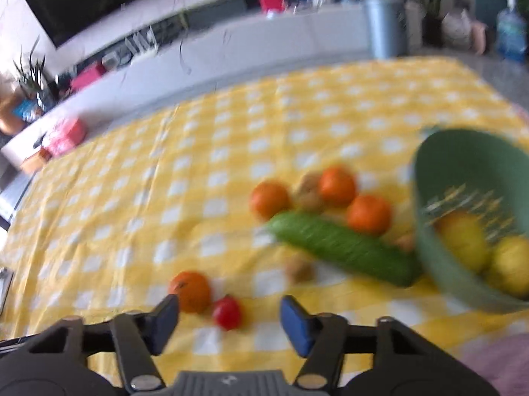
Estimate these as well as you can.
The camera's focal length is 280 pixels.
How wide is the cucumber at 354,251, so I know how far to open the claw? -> around 3.4 cm
